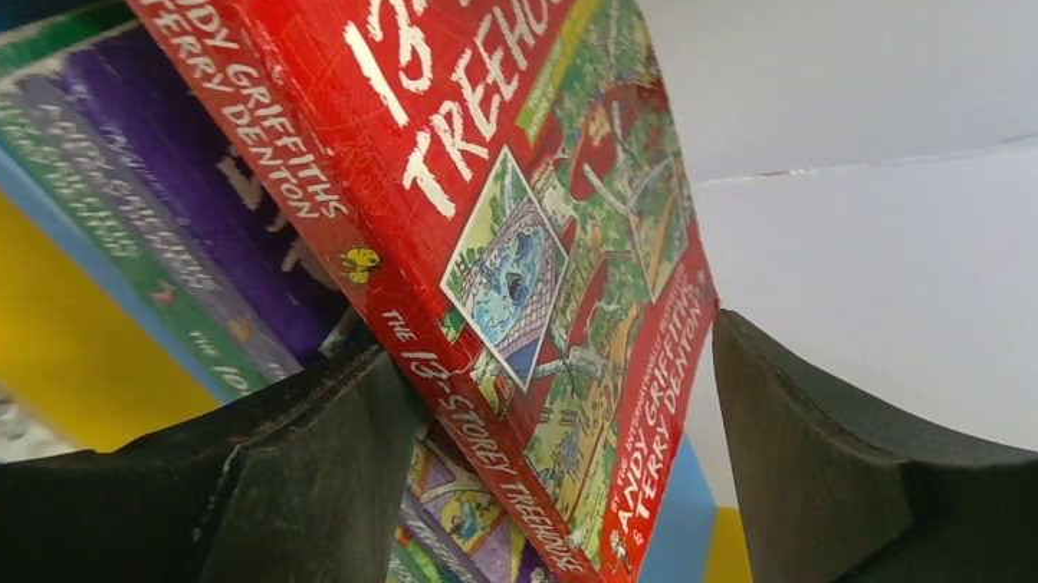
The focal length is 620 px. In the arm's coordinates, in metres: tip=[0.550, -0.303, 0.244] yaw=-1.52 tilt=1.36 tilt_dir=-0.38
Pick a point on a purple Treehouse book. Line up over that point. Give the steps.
Purple Treehouse book: pixel (155, 127)
Where the gripper would land: (556, 325)
Offset right in the picture ≈ -0.079 m
Offset up in the picture ≈ 0.026 m
Picture right, in the arm's axes = (cos(yaw), sin(yaw)) = (cos(-1.52), sin(-1.52)) = (0.051, -0.999)
Picture up, in the arm's axes = (-sin(yaw), cos(yaw)) = (0.999, 0.051)
Move = offset right · picture right + offset up · picture up = -0.079 · (0.051, -0.999) + 0.026 · (0.999, 0.051) = (0.022, 0.080) m
Goal = tip + move = (0.550, -0.303) + (0.022, 0.080) = (0.572, -0.223) m
Length of the move = √(0.022² + 0.080²) = 0.083 m
Already lined up (within 0.02 m)? 0.083 ≥ 0.02, so no
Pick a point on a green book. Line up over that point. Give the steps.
Green book: pixel (23, 45)
Where the gripper would land: (556, 325)
Offset right in the picture ≈ -0.094 m
Offset up in the picture ≈ 0.036 m
Picture right, in the arm's axes = (cos(yaw), sin(yaw)) = (cos(-1.52), sin(-1.52)) = (0.051, -0.999)
Picture up, in the arm's axes = (-sin(yaw), cos(yaw)) = (0.999, 0.051)
Move = offset right · picture right + offset up · picture up = -0.094 · (0.051, -0.999) + 0.036 · (0.999, 0.051) = (0.031, 0.096) m
Goal = tip + move = (0.550, -0.303) + (0.031, 0.096) = (0.581, -0.207) m
Length of the move = √(0.031² + 0.096²) = 0.101 m
Already lined up (within 0.02 m)? 0.101 ≥ 0.02, so no
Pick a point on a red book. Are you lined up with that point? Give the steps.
Red book: pixel (401, 33)
Where the gripper would land: (556, 325)
Offset right in the picture ≈ -0.060 m
Offset up in the picture ≈ 0.045 m
Picture right, in the arm's axes = (cos(yaw), sin(yaw)) = (cos(-1.52), sin(-1.52)) = (0.051, -0.999)
Picture up, in the arm's axes = (-sin(yaw), cos(yaw)) = (0.999, 0.051)
Move = offset right · picture right + offset up · picture up = -0.060 · (0.051, -0.999) + 0.045 · (0.999, 0.051) = (0.042, 0.062) m
Goal = tip + move = (0.550, -0.303) + (0.042, 0.062) = (0.592, -0.241) m
Length of the move = √(0.042² + 0.062²) = 0.075 m
Lined up (within 0.02 m)? 0.075 ≥ 0.02, so no
